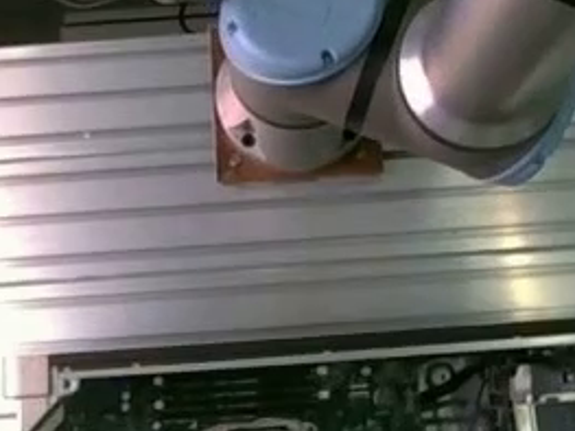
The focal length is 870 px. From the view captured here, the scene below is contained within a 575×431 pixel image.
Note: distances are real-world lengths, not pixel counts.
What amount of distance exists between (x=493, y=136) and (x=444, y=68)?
7.1cm

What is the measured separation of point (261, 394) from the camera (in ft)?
2.523

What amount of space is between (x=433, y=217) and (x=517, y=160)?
0.747 feet

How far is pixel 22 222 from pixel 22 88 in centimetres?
13.4

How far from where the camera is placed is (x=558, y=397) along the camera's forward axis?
667 mm

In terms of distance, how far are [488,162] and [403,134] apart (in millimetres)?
66

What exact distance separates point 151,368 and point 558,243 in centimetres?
41.0

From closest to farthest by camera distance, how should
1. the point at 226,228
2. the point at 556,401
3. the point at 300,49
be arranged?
1. the point at 300,49
2. the point at 556,401
3. the point at 226,228

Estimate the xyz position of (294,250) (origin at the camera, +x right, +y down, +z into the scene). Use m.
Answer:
(0.006, 0.032, 0.818)

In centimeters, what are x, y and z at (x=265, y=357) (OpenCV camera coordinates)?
(-1.6, 10.2, 62.9)

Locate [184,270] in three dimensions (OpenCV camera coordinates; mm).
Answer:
(-97, 51, 814)

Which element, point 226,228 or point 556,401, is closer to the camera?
point 556,401

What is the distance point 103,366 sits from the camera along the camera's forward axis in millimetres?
627

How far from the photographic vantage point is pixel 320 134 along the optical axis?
0.754m

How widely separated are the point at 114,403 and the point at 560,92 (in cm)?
46.1

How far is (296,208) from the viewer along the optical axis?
825mm

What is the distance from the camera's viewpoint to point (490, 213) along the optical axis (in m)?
0.825

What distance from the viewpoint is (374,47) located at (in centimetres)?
60.8

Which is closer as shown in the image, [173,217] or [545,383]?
[545,383]

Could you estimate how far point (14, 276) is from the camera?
812 millimetres

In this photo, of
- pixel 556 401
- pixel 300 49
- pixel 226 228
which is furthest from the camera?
pixel 226 228

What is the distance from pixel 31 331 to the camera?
0.802 m
